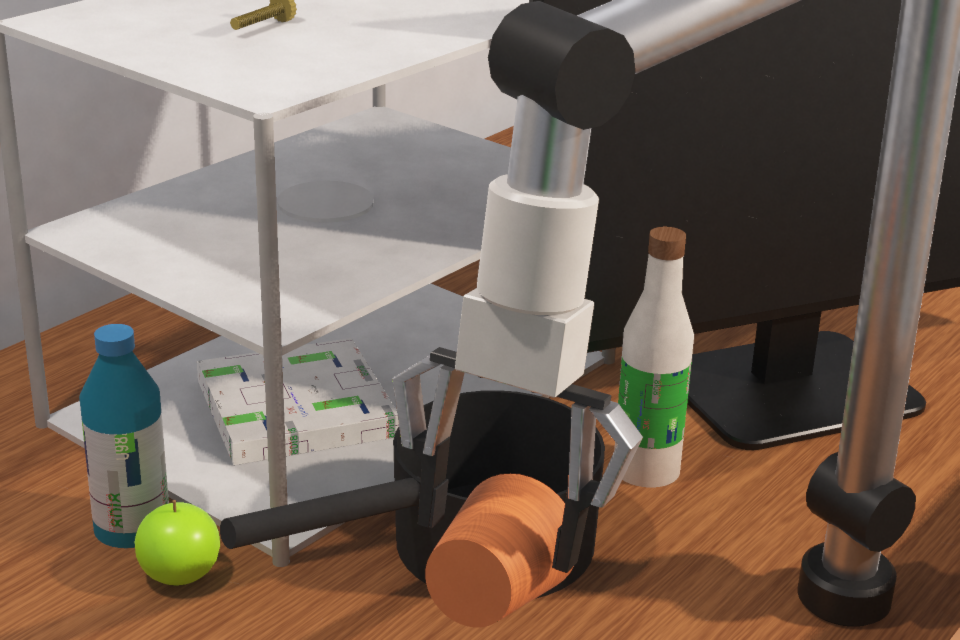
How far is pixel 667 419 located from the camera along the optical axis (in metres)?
1.325

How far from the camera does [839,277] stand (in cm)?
146.6

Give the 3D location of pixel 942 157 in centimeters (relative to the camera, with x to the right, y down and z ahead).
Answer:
(30.9, -10.8, 102.8)

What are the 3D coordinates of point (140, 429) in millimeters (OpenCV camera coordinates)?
(-267, 86, 1212)

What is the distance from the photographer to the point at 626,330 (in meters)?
1.313

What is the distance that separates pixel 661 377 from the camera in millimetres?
1304

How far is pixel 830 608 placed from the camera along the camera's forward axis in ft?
3.888

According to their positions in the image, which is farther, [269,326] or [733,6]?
[269,326]

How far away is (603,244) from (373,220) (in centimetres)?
20.7

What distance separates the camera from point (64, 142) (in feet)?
5.252

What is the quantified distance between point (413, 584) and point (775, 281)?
0.463m

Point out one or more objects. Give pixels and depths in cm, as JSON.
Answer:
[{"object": "bottle", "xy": [658, 364], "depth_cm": 129.8}, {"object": "box", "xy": [314, 400], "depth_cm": 141.4}]

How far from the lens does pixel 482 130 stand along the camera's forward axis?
219.7cm

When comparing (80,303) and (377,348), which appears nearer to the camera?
(377,348)

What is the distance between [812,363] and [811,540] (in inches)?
10.64

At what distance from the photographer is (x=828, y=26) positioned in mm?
1333

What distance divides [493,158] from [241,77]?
1.383ft
